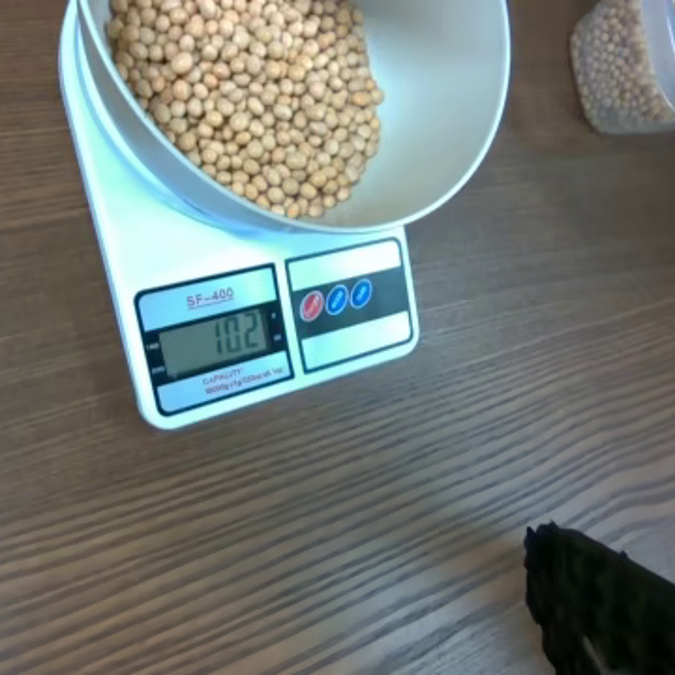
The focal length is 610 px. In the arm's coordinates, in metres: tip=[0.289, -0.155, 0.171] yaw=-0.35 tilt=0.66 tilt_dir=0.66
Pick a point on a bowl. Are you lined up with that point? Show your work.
Bowl: pixel (435, 38)
Going straight down, the gripper lands at: (98, 449)
Error right in the picture ≈ 0.124 m
Error up in the picture ≈ 0.176 m
Picture right, in the arm's axes = (cos(yaw), sin(yaw)) = (cos(-0.35), sin(-0.35)) = (0.939, -0.343)
Picture up, in the arm's axes = (-sin(yaw), cos(yaw)) = (0.343, 0.939)
Move = error right × picture right + error up × picture up = 0.124 × (0.939, -0.343) + 0.176 × (0.343, 0.939) = (0.177, 0.123) m
Goal = tip + move = (0.289, -0.155) + (0.177, 0.123) = (0.466, -0.032) m
Distance to move = √(0.177² + 0.123²) = 0.216 m
Lined up (within 0.02 m)? 0.216 ≥ 0.02, so no
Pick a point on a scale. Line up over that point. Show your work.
Scale: pixel (261, 312)
Going straight down, the gripper lands at: (98, 449)
Error right in the picture ≈ 0.068 m
Error up in the picture ≈ 0.062 m
Picture right, in the arm's axes = (cos(yaw), sin(yaw)) = (cos(-0.35), sin(-0.35)) = (0.939, -0.343)
Picture up, in the arm's axes = (-sin(yaw), cos(yaw)) = (0.343, 0.939)
Move = error right × picture right + error up × picture up = 0.068 × (0.939, -0.343) + 0.062 × (0.343, 0.939) = (0.085, 0.035) m
Goal = tip + move = (0.289, -0.155) + (0.085, 0.035) = (0.374, -0.120) m
Distance to move = √(0.085² + 0.035²) = 0.092 m
Lined up to begin with (within 0.02 m)? 0.092 ≥ 0.02, so no
